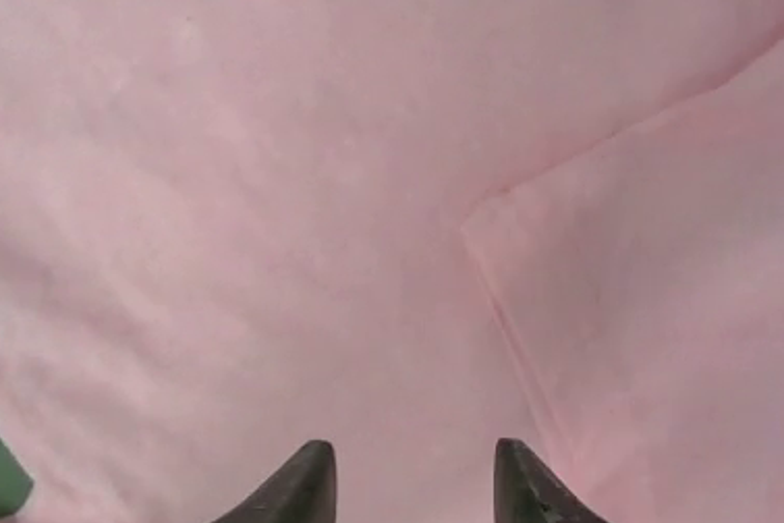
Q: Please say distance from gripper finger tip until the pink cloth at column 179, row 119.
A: Approx. 12.3 cm
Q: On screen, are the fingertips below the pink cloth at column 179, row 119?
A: Yes
